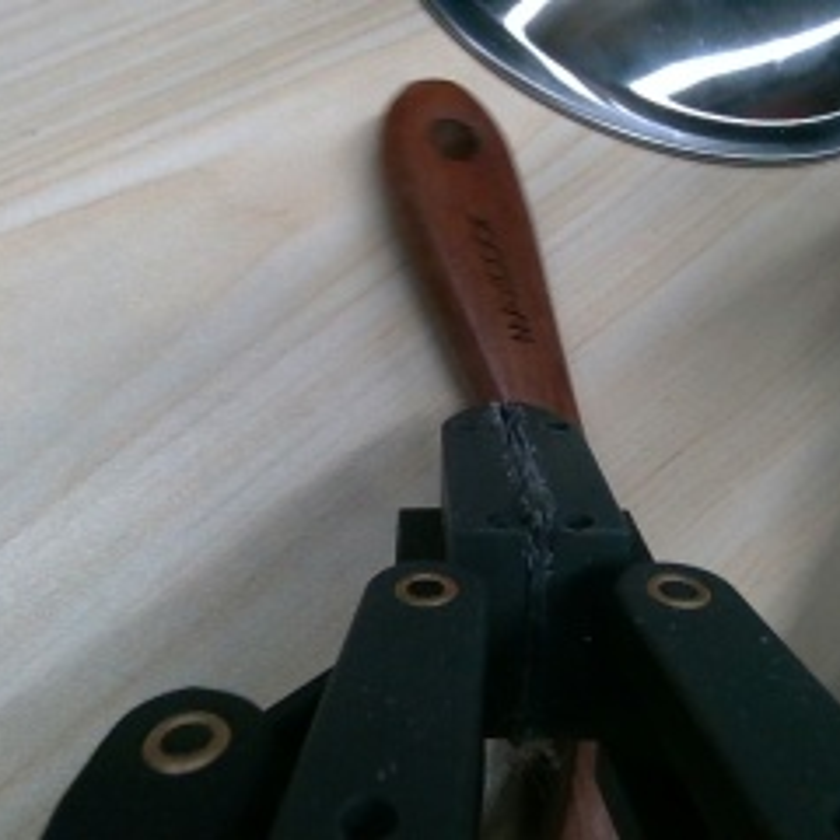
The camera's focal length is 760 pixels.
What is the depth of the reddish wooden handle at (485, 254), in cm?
12.4
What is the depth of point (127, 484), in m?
0.12
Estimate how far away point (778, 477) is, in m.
0.13
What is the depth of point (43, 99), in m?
0.14
